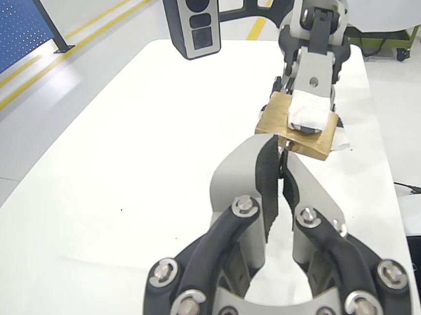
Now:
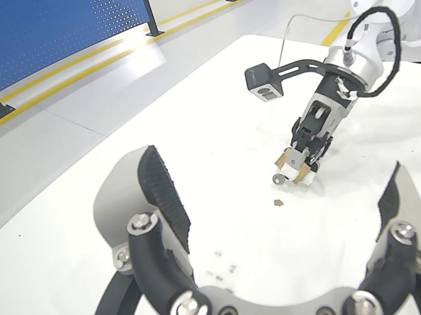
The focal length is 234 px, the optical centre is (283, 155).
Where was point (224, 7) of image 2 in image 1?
[140, 5]
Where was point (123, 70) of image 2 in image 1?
[34, 100]
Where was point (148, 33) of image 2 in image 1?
[56, 50]
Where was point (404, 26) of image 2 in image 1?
hidden
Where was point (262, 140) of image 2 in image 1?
[182, 174]
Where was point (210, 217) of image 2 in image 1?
[127, 297]
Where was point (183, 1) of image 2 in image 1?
[90, 6]
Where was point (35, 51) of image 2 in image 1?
out of view
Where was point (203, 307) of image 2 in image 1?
on the gripper
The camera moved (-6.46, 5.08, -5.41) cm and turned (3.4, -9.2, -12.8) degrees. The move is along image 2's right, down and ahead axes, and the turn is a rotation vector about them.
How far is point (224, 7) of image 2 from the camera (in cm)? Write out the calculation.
Same point in image 1: (140, 5)
Lens distortion: too large to triangulate
Estimated depth ≈ 297.2 cm
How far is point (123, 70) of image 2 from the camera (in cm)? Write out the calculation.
Same point in image 1: (34, 100)
Lens distortion: too large to triangulate
Estimated depth ≈ 181.9 cm
